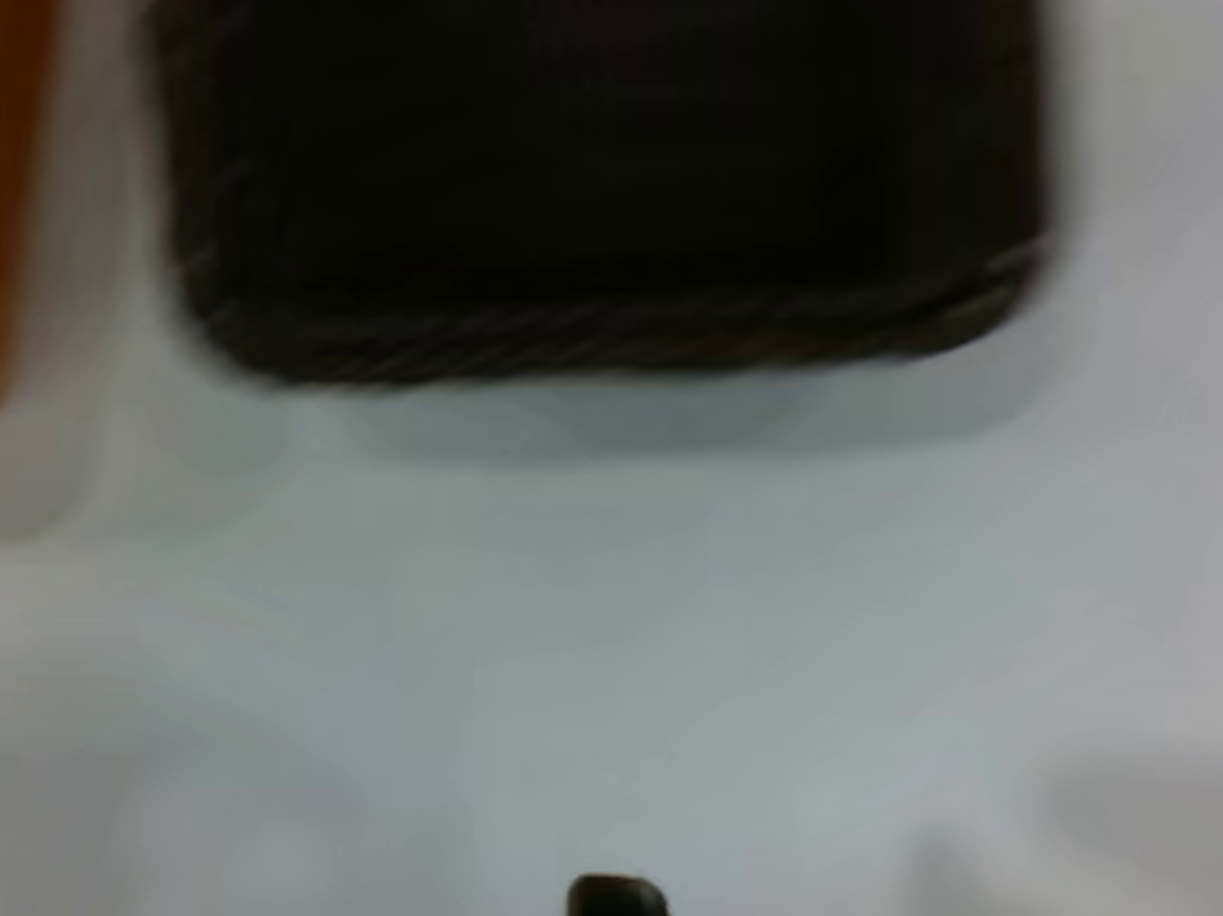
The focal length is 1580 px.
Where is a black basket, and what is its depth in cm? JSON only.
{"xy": [607, 152], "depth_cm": 43.8}
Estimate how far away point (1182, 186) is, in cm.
40.5
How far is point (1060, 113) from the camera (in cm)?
41.6
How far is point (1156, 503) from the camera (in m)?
0.39
